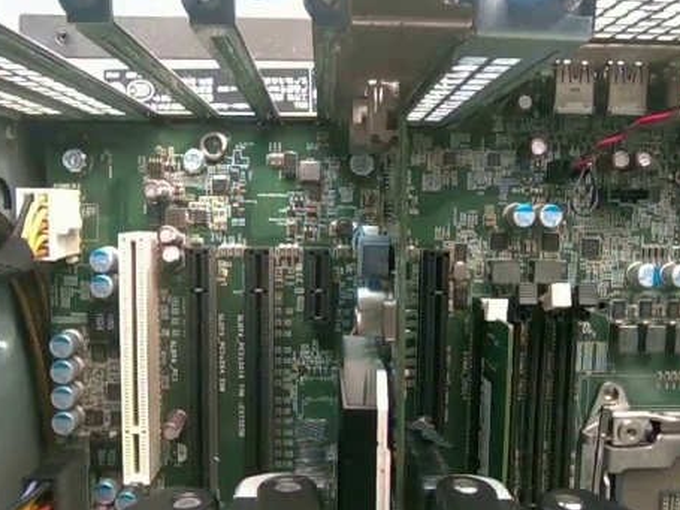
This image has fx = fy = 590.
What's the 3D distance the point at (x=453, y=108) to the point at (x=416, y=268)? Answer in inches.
Approximately 2.4 in
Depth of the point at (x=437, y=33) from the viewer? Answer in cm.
Approximately 9.7 cm
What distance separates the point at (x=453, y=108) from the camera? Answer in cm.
Approximately 17.2 cm
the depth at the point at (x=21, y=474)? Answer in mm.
Approximately 201 mm
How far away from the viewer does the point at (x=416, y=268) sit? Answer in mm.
Approximately 209 mm
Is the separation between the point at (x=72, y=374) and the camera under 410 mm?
Yes
